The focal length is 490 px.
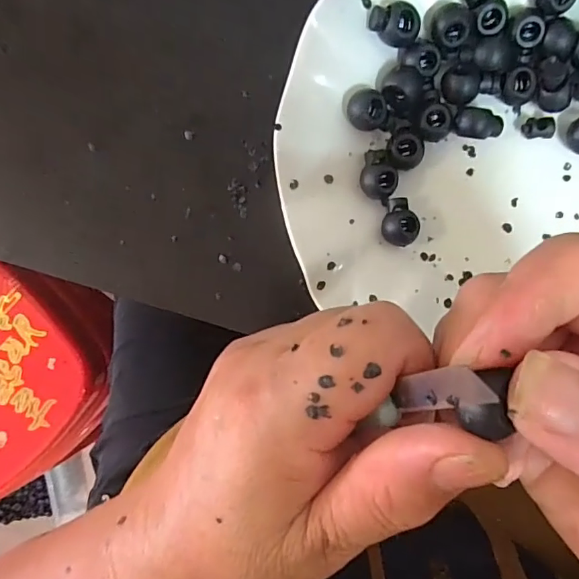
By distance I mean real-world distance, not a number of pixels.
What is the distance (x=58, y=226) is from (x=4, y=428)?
1.337 feet

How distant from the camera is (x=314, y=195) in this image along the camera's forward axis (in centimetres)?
20.3

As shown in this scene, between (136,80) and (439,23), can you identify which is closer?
(439,23)

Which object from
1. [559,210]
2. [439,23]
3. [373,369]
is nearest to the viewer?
[373,369]

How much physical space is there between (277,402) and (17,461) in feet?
1.78

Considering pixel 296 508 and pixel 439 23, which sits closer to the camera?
pixel 296 508

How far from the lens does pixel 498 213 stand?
210 mm

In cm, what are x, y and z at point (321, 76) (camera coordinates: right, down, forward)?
(1.3, -8.4, 19.5)

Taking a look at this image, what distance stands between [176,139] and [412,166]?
0.339ft

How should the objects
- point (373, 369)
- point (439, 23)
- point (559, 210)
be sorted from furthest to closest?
point (559, 210) → point (439, 23) → point (373, 369)

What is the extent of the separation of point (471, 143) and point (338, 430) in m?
0.15

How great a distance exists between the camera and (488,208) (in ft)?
0.69

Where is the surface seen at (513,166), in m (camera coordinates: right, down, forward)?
(0.097, -0.054, 0.207)

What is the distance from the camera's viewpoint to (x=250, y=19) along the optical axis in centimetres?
21.8

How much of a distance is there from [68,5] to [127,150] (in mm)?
64

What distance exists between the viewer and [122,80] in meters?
0.22

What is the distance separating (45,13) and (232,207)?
11.3 cm

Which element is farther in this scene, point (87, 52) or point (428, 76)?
point (87, 52)

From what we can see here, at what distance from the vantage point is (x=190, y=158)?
8.76 inches

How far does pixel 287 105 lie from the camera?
19.4cm

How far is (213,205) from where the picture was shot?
0.22 m

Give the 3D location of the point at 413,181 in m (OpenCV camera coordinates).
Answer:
(0.054, -0.047, 0.210)

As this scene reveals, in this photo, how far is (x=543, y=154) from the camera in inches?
8.05
